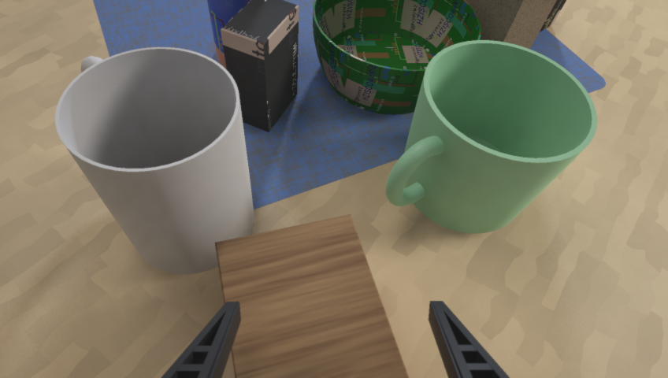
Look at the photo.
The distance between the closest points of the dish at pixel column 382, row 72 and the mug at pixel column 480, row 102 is 1.0 centimetres.
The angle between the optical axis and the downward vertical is 35 degrees.
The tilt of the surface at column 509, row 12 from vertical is 0 degrees.
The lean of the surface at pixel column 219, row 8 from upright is 0 degrees.
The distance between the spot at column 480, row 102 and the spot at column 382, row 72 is 7.0 centimetres.
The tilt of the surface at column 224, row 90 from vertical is 0 degrees.
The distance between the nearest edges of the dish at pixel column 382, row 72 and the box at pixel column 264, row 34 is 1.6 centimetres.
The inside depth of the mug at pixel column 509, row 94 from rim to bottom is 7.3 centimetres.
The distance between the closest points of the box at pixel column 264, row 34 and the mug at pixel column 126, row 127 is 4.5 centimetres.
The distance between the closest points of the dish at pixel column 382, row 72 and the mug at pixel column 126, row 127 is 9.6 centimetres.
